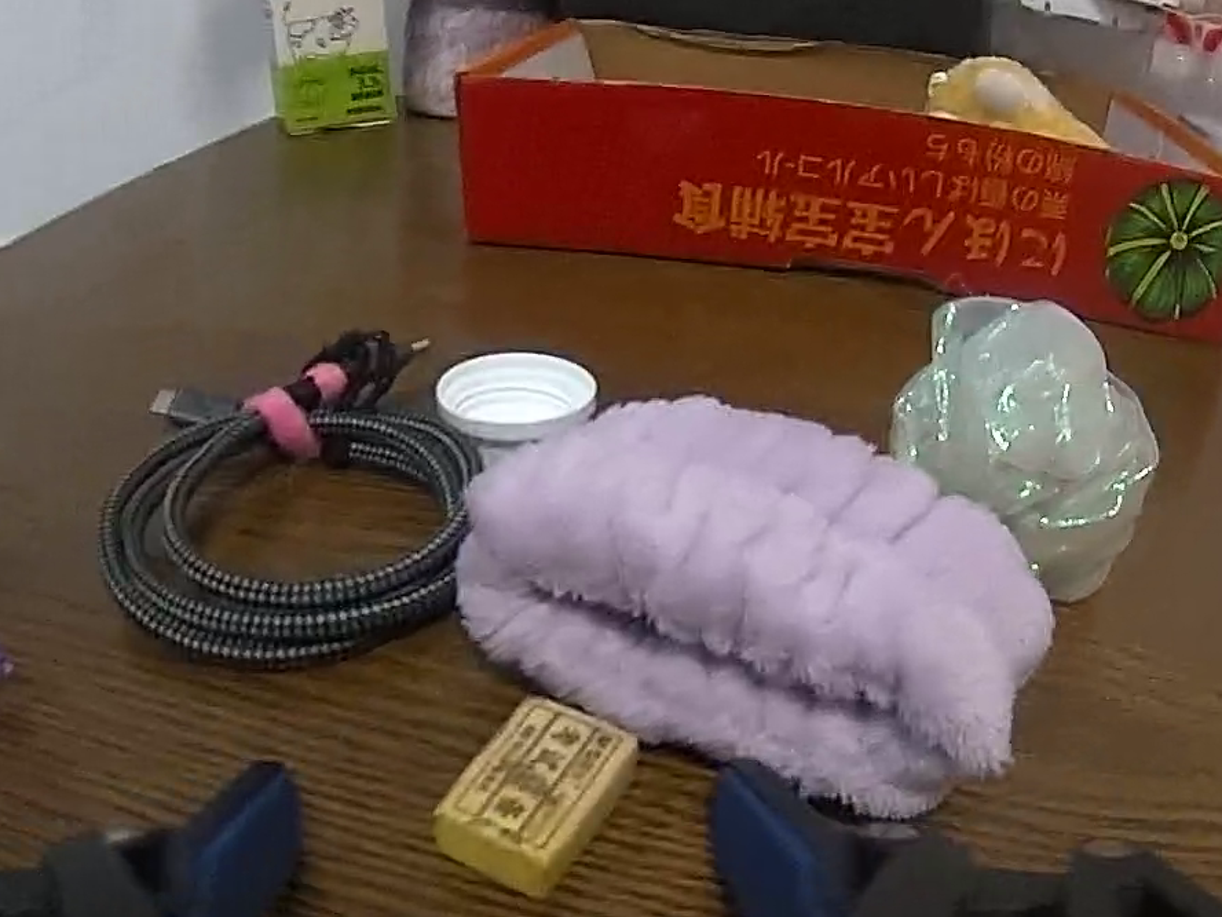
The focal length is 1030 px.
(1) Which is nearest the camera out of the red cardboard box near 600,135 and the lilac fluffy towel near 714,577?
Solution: The lilac fluffy towel
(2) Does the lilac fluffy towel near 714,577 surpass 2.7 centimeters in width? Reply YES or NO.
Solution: YES
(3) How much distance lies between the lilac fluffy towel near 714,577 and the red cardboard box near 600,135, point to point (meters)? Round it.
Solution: 0.27 meters
